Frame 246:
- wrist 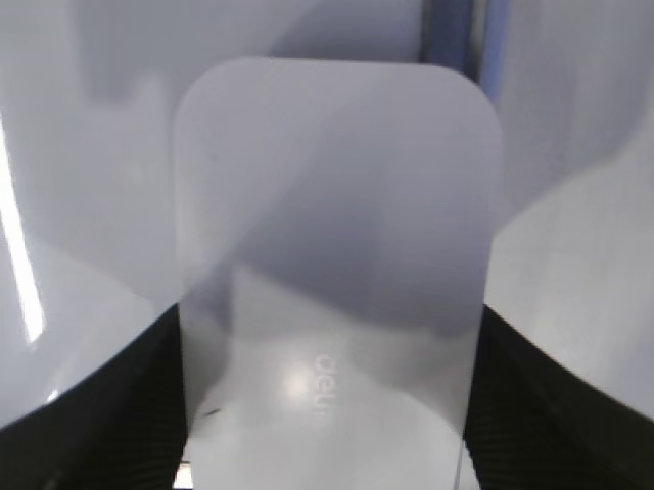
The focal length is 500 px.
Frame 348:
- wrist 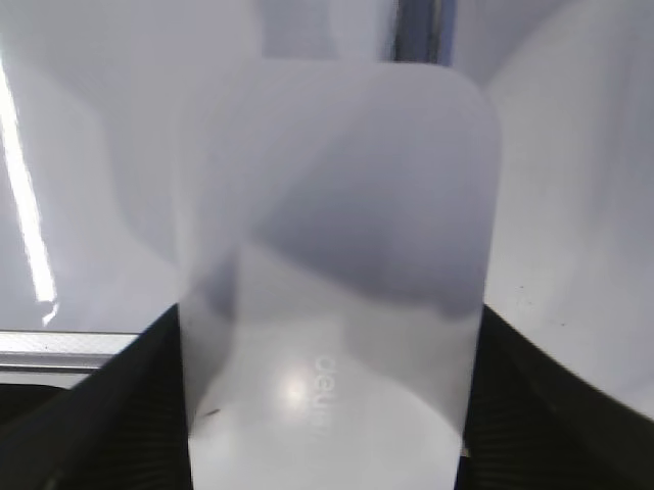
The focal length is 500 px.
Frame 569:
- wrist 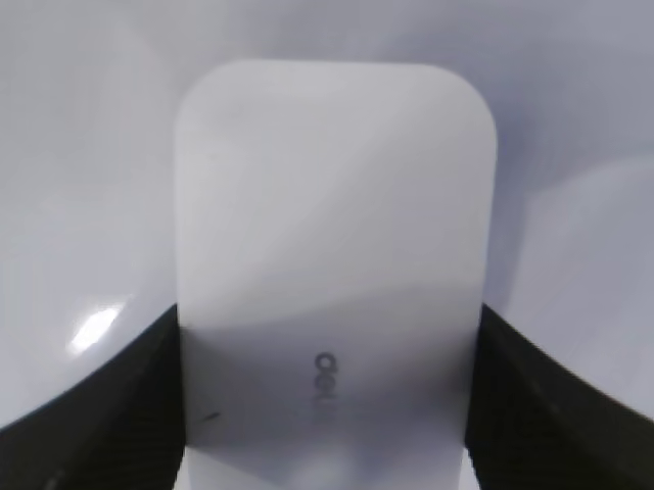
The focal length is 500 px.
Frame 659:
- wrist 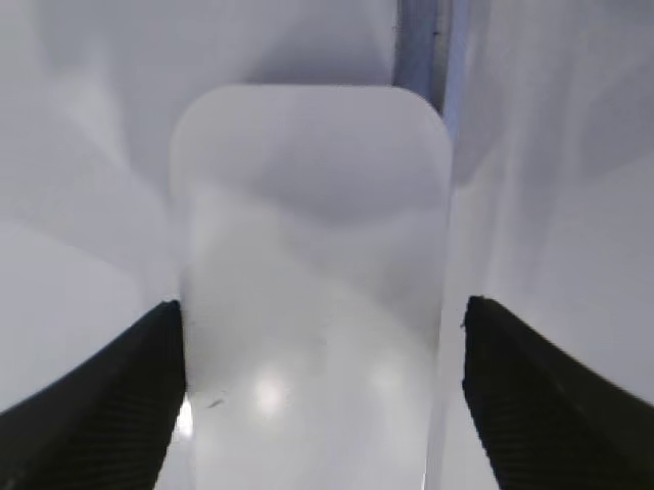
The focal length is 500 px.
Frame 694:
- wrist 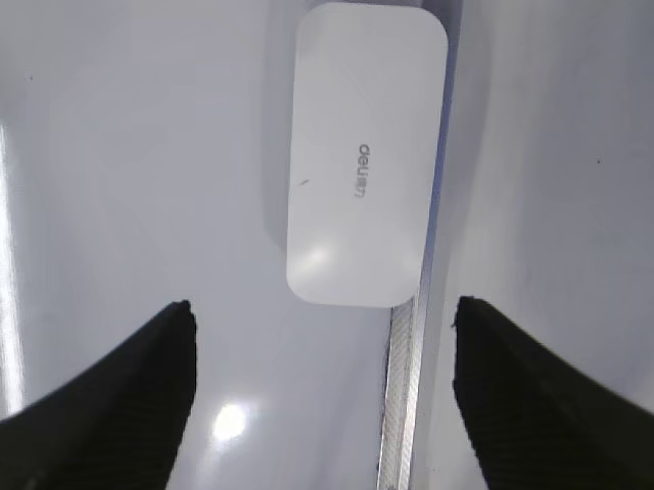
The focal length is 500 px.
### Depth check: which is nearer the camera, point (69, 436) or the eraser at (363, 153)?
Point (69, 436) is closest.

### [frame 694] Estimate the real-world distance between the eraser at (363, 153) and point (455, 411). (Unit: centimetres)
Best guess: 16.8 cm.

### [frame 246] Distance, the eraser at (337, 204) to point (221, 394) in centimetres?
Estimated: 4.8 cm.

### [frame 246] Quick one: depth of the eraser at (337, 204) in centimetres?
I'd say 9.4 cm.

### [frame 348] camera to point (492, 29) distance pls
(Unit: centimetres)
Depth: 16.8 cm.

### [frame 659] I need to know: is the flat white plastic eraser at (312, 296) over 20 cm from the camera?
nope

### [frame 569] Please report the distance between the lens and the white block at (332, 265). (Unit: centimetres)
Roughly 10.1 cm from the viewpoint.

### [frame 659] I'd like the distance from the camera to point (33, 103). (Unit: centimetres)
It's about 13.1 cm away.

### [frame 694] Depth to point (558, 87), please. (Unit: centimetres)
I'd say 24.0 cm.

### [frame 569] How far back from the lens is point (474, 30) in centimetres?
Depth: 16.1 cm.

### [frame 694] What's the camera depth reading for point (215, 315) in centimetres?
Approximately 26.5 cm.

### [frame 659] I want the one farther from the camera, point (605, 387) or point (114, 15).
Point (114, 15) is further.

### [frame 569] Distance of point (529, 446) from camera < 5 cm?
nope

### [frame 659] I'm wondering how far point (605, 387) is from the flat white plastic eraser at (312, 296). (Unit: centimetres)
That's roughly 6.0 cm.

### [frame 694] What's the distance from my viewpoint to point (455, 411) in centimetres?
28.7 cm, roughly.

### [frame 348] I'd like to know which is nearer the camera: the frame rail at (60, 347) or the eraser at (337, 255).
It's the eraser.

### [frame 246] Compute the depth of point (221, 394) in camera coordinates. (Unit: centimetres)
The depth is 10.6 cm.

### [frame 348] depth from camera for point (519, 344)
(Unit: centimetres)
9.5 cm, roughly.

